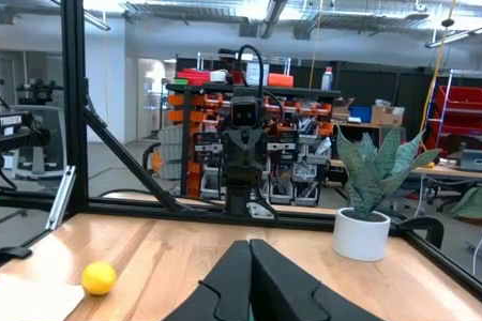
To line up with the gripper, the lemon must be moved to the right in this image.
best vertical move in the frame to get closer to the lemon: down
